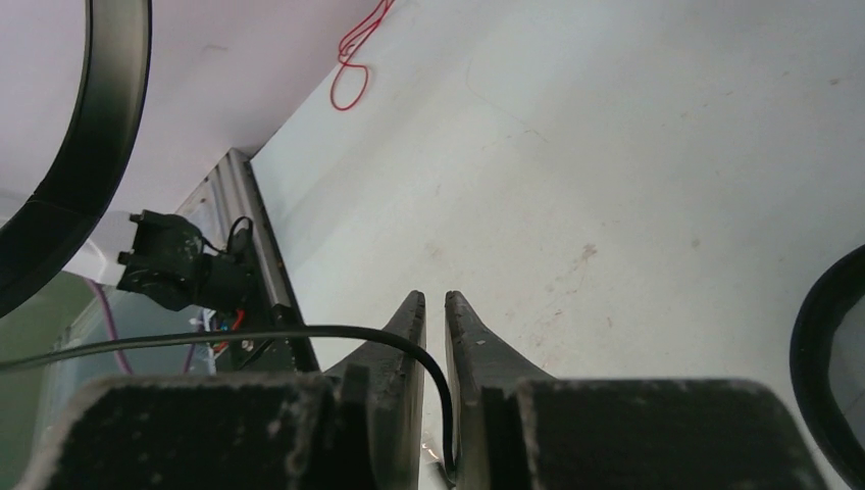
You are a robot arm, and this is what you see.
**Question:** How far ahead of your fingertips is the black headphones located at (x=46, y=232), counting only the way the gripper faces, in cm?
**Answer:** 3.8 cm.

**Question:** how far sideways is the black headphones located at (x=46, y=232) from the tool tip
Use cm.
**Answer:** Left by 16.1 cm.

